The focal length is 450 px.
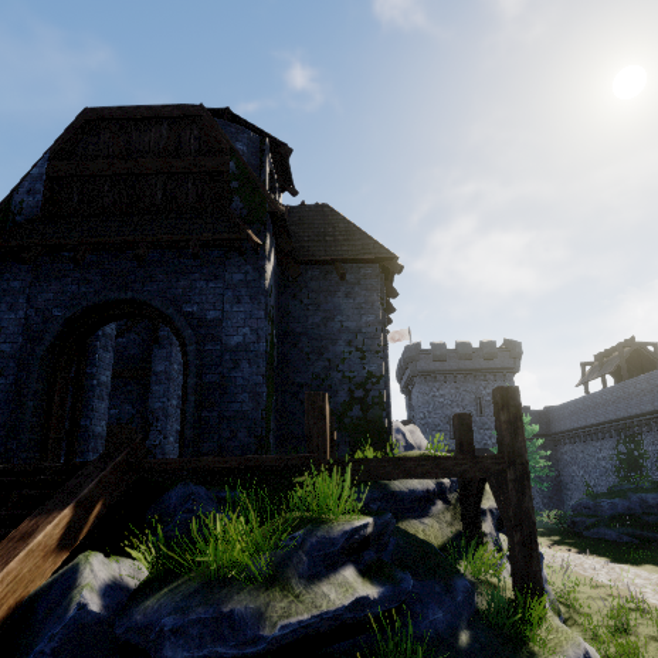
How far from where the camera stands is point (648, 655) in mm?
7919

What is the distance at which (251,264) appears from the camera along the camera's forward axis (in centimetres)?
1072

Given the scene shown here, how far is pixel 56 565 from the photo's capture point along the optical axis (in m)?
5.06

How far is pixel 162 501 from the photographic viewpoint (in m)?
6.94

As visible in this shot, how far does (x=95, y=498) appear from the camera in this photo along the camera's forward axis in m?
5.92

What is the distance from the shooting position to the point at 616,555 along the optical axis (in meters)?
20.2

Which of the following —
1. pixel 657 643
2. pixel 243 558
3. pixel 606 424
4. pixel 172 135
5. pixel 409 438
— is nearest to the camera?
pixel 243 558

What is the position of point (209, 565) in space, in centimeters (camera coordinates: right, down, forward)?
(-118, 234, 438)

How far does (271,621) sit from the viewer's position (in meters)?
3.97

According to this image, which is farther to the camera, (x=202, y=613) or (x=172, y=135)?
(x=172, y=135)

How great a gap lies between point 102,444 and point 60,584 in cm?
977

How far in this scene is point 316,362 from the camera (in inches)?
513

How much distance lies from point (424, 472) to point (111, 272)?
848 centimetres

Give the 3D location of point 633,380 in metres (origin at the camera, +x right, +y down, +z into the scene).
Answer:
(21.80, 3.72, 31.29)

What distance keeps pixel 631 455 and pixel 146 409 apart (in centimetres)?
3335

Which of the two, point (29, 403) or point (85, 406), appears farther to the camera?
point (85, 406)

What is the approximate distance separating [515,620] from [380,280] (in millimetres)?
10347

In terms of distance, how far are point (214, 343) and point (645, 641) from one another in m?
10.9

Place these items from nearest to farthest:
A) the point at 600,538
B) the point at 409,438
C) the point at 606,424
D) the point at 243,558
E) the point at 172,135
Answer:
the point at 243,558, the point at 172,135, the point at 409,438, the point at 600,538, the point at 606,424

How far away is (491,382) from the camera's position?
4469cm

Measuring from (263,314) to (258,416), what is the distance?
2294 millimetres

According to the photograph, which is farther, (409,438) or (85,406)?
(409,438)

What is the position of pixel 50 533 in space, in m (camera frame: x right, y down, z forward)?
(-3.08, 2.28, 5.01)
